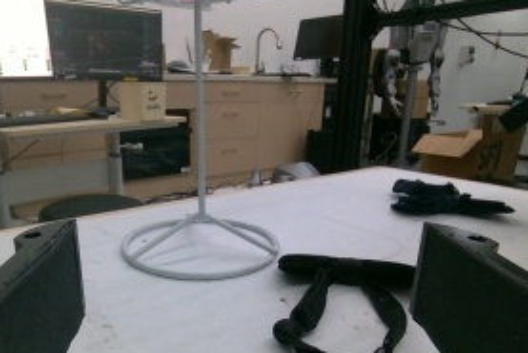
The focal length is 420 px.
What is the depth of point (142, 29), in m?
1.923
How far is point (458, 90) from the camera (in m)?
4.373
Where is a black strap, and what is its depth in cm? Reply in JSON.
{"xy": [349, 271], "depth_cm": 29.1}
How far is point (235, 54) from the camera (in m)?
3.309
